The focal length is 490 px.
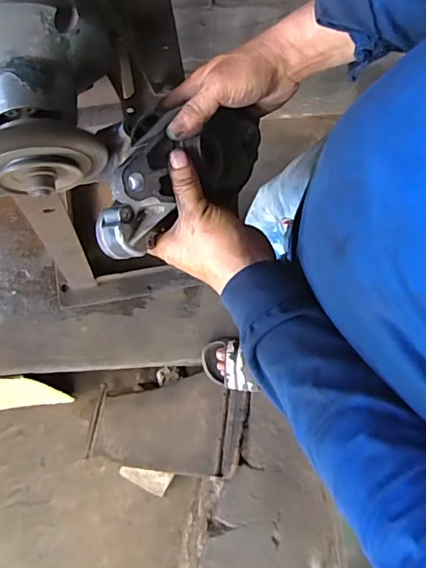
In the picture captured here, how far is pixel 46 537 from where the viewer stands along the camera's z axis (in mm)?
1954

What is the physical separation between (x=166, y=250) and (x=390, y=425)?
222 millimetres

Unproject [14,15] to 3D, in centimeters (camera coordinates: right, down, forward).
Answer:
(-15.6, -21.2, 35.1)

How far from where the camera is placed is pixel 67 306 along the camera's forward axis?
1.28 m

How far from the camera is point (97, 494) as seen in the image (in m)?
2.02

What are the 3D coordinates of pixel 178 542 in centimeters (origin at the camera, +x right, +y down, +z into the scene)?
(-13.6, 94.9, 195.8)

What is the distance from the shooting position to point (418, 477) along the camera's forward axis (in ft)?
1.01

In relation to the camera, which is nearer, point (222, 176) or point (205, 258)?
point (205, 258)

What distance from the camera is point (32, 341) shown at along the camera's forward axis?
1.28m

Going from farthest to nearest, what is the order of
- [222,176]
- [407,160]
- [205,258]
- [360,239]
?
1. [222,176]
2. [205,258]
3. [360,239]
4. [407,160]

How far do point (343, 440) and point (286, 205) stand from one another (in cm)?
39.6

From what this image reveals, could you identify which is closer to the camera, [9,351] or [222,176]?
[222,176]

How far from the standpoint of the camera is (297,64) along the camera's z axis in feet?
1.34

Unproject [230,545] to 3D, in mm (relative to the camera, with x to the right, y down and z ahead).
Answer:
(36, 605, 1241)

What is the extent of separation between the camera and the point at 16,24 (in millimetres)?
355

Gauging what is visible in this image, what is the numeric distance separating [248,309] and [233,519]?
1.02 m

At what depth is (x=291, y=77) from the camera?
424mm

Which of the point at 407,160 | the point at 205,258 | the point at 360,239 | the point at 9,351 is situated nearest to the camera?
the point at 407,160

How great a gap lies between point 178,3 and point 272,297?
0.74 meters

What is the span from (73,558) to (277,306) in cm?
195.1

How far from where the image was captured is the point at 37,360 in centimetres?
128.6

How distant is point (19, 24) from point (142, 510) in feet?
6.47

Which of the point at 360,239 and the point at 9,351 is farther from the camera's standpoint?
the point at 9,351
